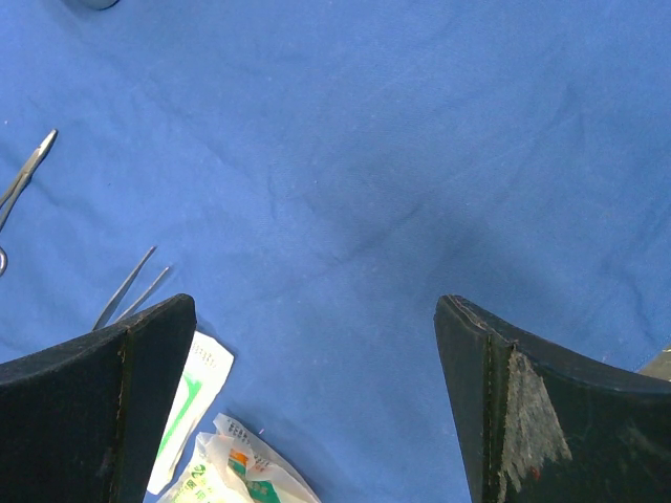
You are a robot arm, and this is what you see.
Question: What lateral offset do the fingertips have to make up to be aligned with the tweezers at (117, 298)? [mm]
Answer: left 152

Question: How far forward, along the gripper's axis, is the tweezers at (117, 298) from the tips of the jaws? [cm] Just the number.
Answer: 8.9

